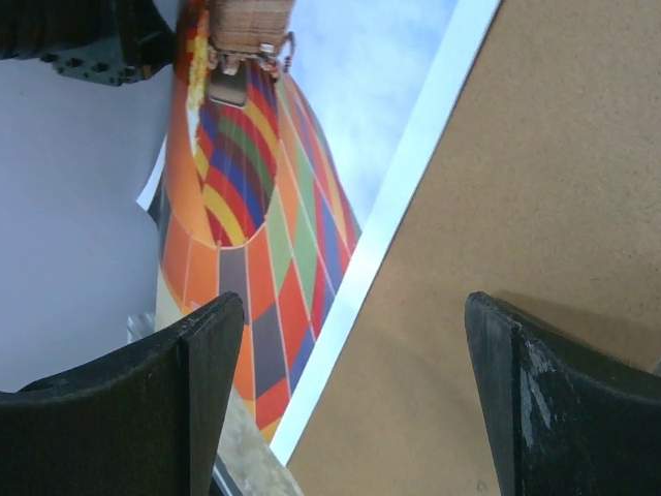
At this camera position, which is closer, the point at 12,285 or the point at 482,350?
the point at 482,350

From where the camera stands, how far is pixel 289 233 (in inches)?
9.10

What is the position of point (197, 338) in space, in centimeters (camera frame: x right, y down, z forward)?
(-3.1, 2.2, 10.8)

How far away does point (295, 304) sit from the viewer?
0.234 metres

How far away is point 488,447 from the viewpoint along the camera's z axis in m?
0.152

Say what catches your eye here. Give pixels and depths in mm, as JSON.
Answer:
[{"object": "backing board", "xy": [584, 206], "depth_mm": 120}]

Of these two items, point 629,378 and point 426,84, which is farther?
point 426,84

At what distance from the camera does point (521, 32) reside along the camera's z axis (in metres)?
0.130

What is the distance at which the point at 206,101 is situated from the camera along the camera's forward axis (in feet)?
0.938

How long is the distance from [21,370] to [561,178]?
0.511 meters

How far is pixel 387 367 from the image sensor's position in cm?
18.7

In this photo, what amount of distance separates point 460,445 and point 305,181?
0.436 feet

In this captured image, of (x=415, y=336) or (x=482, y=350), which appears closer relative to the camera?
(x=482, y=350)

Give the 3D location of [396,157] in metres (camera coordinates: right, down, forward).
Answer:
(0.025, -0.035, 0.171)

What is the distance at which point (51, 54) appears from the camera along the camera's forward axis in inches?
11.15

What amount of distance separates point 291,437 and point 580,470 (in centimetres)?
20.4

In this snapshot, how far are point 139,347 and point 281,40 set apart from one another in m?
0.172

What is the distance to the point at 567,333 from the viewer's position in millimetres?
127
